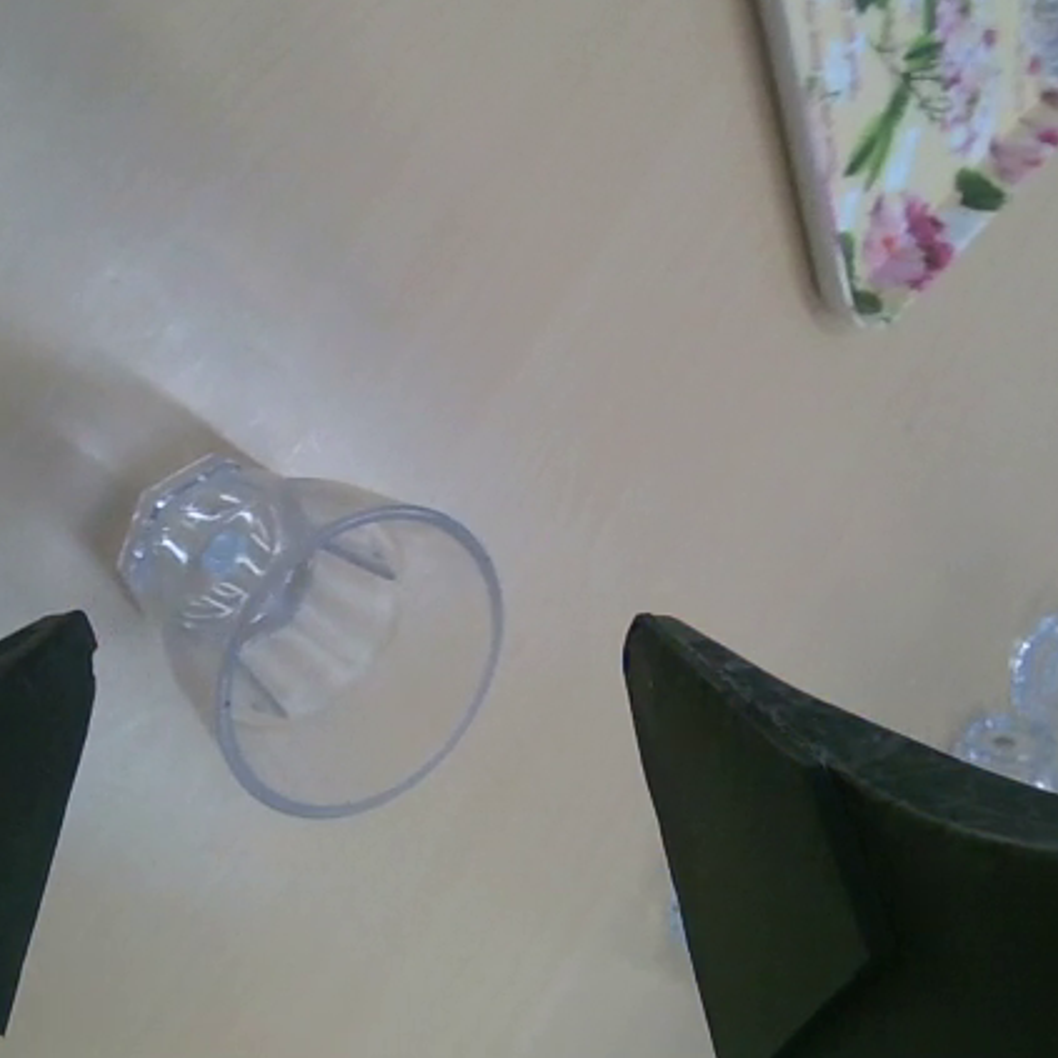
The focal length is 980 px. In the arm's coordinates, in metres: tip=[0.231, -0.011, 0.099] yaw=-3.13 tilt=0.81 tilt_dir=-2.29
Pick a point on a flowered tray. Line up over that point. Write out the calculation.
Flowered tray: pixel (921, 101)
Where the gripper would land: (136, 495)
Gap right in the picture: about 0.295 m
Gap up in the picture: about 0.097 m
Picture right, in the arm's axes = (cos(yaw), sin(yaw)) = (cos(-3.13), sin(-3.13)) = (-1.000, -0.012)
Picture up, in the arm's axes = (-sin(yaw), cos(yaw)) = (0.012, -1.000)
Move = gap right * picture right + gap up * picture up = 0.295 * (-1.000, -0.012) + 0.097 * (0.012, -1.000) = (-0.294, -0.101) m
Target = tip + move = (0.231, -0.011) + (-0.294, -0.101) = (-0.063, -0.112) m
Distance to move = sqrt((-0.294)^2 + (-0.101)^2) = 0.311 m
Lined up already (within 0.02 m)? 0.311 >= 0.02, so no
